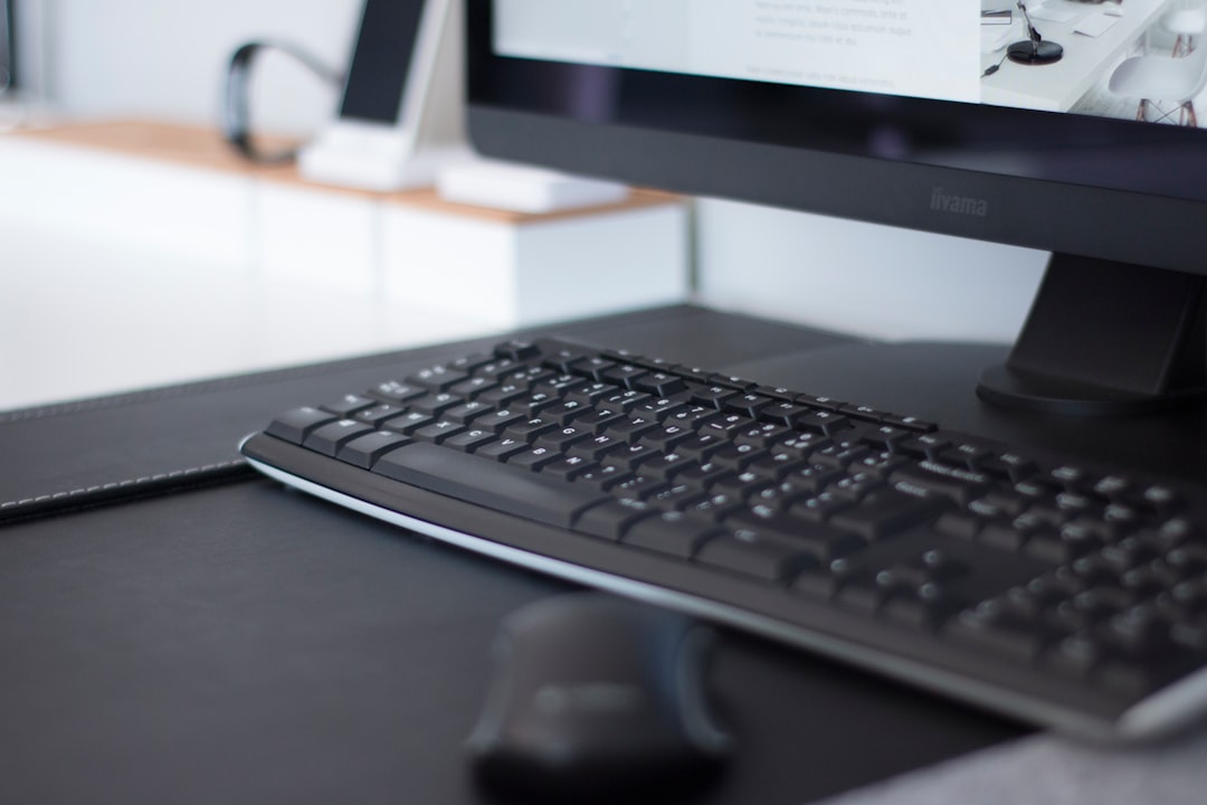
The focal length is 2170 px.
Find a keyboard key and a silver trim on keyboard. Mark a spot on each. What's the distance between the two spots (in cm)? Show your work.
Keyboard key: at (486, 483), depth ~ 88.4 cm
Silver trim on keyboard: at (762, 625), depth ~ 79.9 cm
Difference in the image plane ~ 11.7 cm
Depth difference = 88.4 - 79.9 = 8.5 cm
Straight-line distance = sqrt(difference in the image plane**2 + depth difference**2) = sqrt(11.7**2 + 8.5**2) = 14.5 cm
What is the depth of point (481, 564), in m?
0.871
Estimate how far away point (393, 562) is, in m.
0.874
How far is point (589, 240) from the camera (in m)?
1.299
